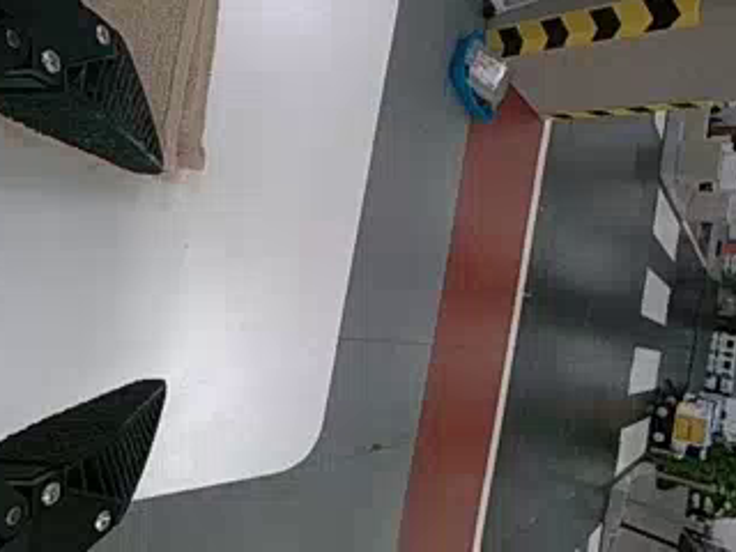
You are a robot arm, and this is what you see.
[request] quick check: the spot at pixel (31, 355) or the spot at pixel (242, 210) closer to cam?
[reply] the spot at pixel (31, 355)
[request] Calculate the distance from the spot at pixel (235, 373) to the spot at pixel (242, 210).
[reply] 116 millimetres
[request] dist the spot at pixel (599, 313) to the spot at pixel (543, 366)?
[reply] 1326 millimetres
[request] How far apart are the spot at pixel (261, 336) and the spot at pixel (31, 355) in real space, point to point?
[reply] 152 millimetres
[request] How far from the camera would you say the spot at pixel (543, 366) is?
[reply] 3387 millimetres
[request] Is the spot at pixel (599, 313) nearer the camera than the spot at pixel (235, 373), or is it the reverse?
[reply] the spot at pixel (235, 373)
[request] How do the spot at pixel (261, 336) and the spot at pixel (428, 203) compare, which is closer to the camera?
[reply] the spot at pixel (261, 336)
